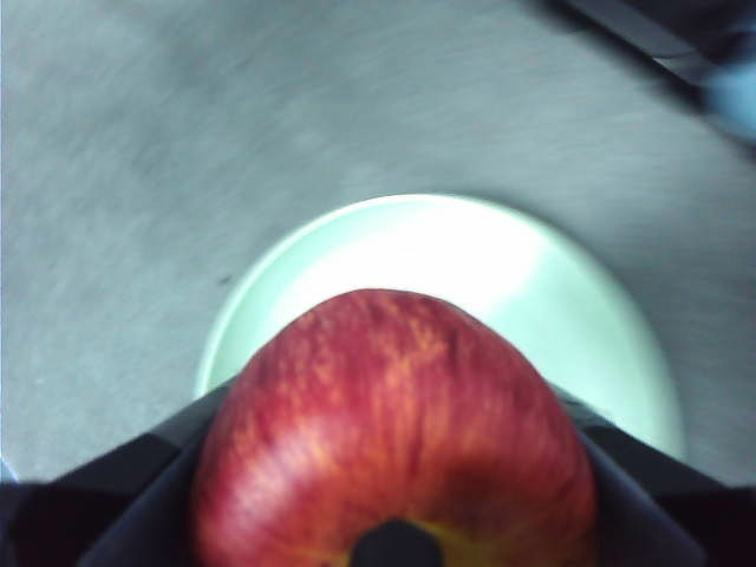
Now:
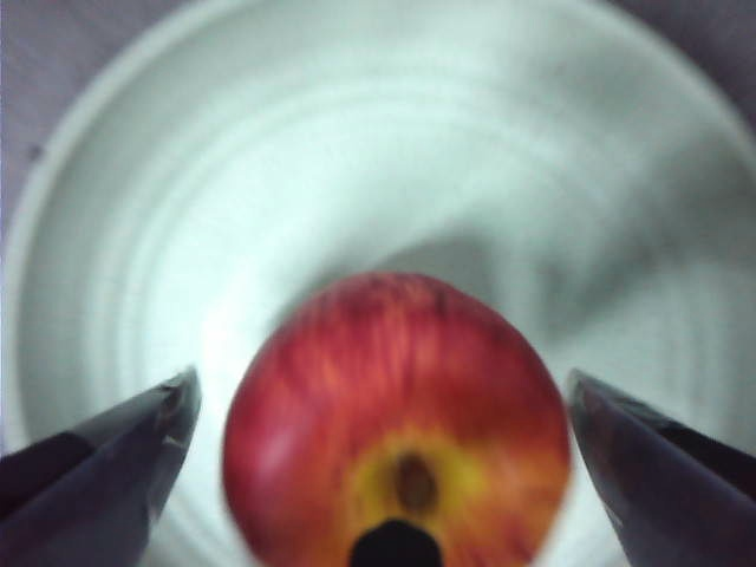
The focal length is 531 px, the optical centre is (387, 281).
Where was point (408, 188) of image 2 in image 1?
hidden
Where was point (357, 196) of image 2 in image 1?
hidden
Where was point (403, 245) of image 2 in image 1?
hidden
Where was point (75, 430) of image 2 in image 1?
on the gripper
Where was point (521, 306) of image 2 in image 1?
hidden
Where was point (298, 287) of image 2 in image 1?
hidden
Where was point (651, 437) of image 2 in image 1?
on the gripper
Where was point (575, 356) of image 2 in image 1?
hidden
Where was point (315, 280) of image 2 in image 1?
hidden
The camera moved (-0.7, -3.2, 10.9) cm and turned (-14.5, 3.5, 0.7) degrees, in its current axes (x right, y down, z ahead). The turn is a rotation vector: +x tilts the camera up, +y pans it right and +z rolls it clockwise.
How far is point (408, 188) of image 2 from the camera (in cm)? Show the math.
In image 1: hidden, so can't triangulate
Depth by eye ≈ 14.5 cm
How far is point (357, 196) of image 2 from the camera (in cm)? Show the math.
In image 1: hidden, so can't triangulate
Depth by eye ≈ 14.7 cm
